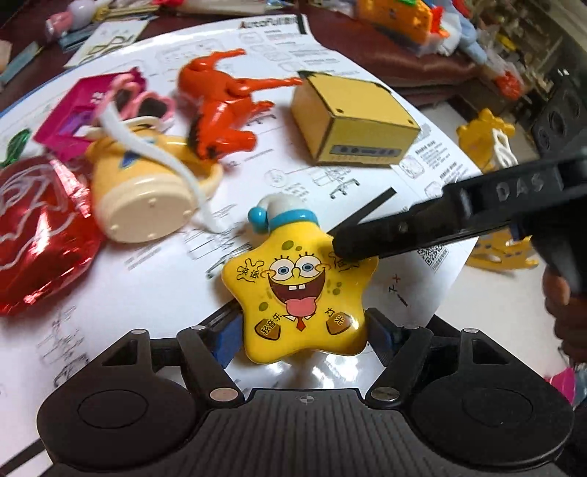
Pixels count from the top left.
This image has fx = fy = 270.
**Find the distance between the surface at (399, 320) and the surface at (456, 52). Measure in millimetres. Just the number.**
1737

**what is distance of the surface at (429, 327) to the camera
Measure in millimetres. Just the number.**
216

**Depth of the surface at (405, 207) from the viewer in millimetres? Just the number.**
272

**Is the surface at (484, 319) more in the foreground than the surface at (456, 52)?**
yep

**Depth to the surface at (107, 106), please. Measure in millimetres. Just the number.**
116

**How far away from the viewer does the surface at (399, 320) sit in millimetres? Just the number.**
209

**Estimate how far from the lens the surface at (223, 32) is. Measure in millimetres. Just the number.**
342

